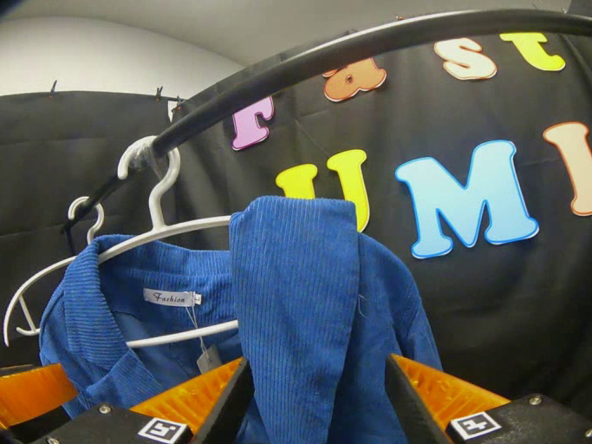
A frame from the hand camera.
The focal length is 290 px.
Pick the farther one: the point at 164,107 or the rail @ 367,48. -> point at 164,107
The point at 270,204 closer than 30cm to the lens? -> Yes
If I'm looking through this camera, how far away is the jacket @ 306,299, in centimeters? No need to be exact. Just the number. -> 20
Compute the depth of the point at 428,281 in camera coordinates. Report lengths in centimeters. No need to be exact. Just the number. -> 73
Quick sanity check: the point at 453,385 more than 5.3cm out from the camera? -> Yes
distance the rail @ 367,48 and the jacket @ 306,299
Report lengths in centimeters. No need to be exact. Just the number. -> 19
